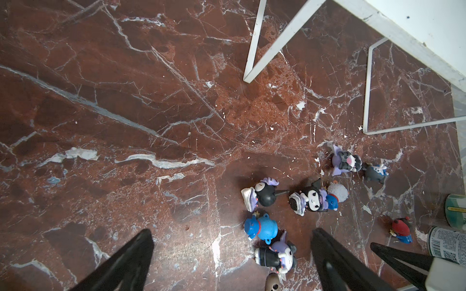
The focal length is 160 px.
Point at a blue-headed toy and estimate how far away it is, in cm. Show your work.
Location: (261, 226)
Endpoints: (244, 223), (277, 231)
Size in pixels = √((277 - 244)² + (231 - 223)²) = 34 px
Real size ≈ 4.9 cm
Depth = focal length × real size / size in pixels = 160 × 4.9 / 34 = 23.1 cm
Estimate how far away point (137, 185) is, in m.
0.210
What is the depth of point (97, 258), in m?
0.190
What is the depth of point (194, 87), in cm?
24.7
